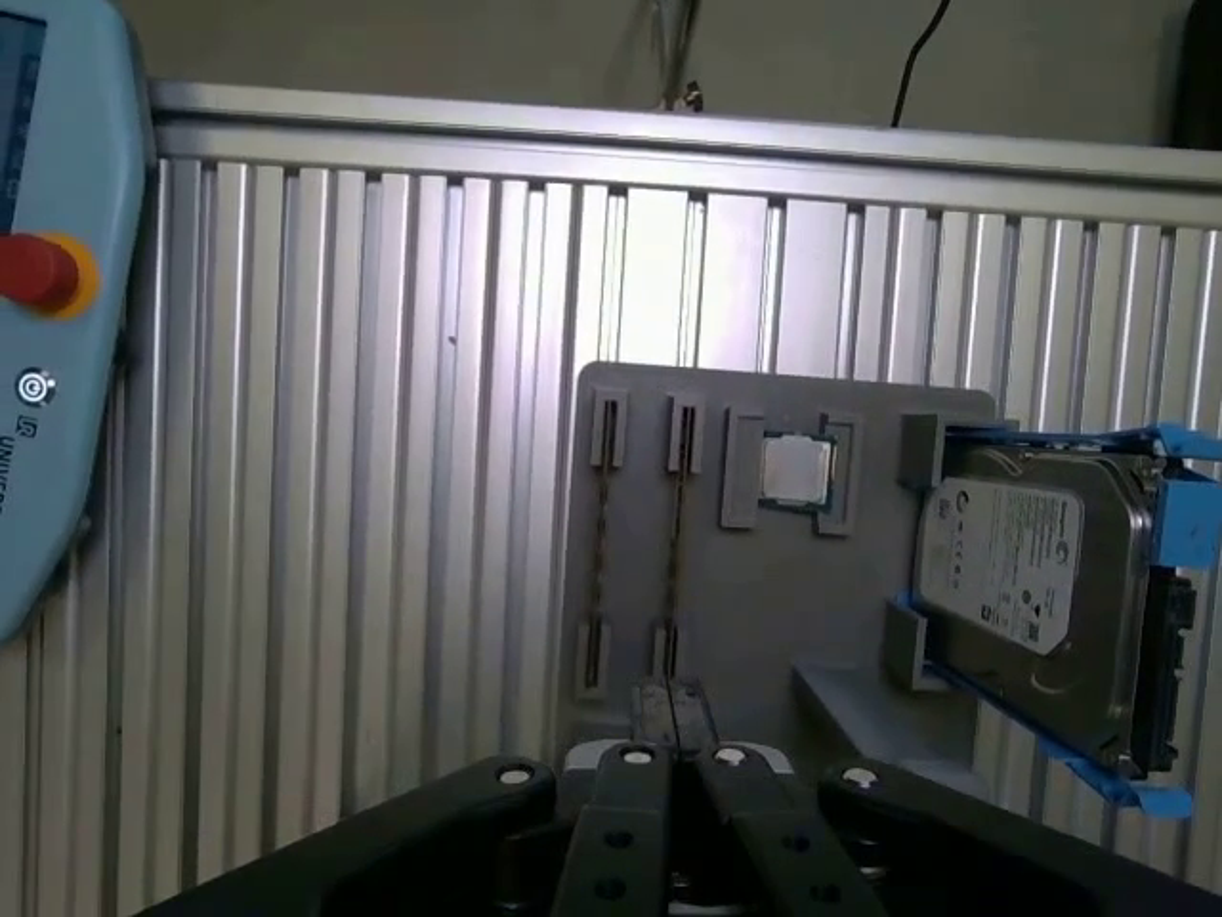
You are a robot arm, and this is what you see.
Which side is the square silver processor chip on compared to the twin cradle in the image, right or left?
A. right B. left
A
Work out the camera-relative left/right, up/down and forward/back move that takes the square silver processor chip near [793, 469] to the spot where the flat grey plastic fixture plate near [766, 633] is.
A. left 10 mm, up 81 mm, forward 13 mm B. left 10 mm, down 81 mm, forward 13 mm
B
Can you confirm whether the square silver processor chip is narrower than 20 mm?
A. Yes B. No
B
